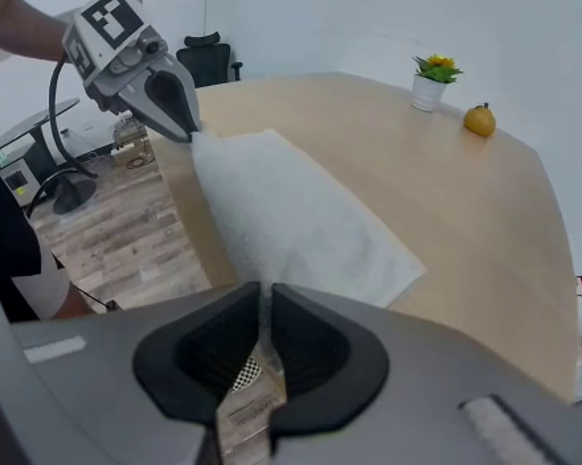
Q1. Which is at less depth: the spot at (307, 147) or the spot at (307, 182)?
A1. Looks like the spot at (307, 182).

Q2. Quick one: depth of the spot at (238, 5) in m?
A2. 0.960 meters.

Q3. depth from camera for the spot at (97, 192)
Use m.
A3. I'd estimate 1.163 meters.

